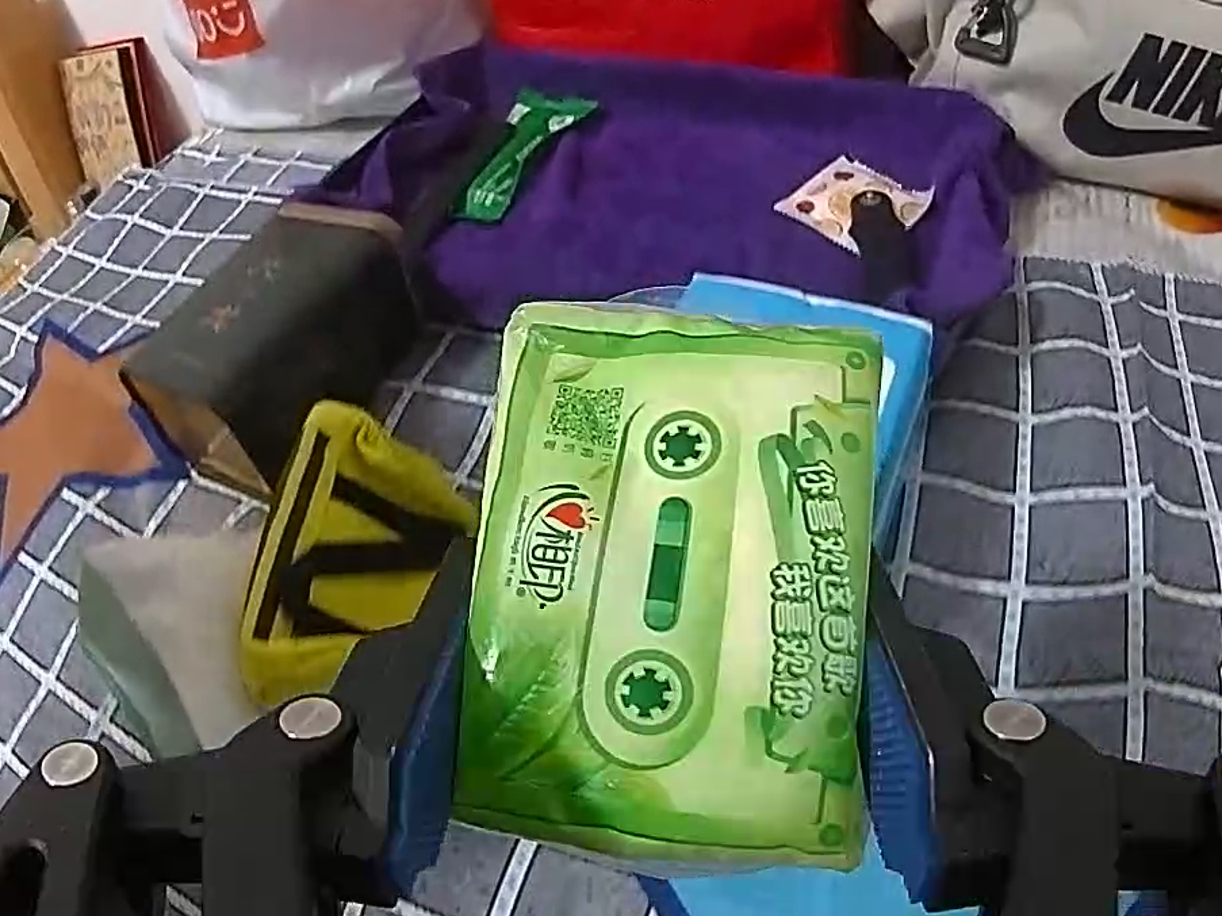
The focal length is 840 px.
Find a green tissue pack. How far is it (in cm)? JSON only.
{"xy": [674, 578], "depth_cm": 9.7}
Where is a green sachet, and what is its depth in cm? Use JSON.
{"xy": [509, 157], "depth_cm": 46.8}
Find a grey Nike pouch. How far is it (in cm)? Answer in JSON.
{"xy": [1187, 35], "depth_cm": 34.5}
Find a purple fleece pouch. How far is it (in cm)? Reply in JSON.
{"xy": [715, 198], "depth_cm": 43.1}
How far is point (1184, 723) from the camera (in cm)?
20.3
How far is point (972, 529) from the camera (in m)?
0.28
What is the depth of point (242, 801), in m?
0.06
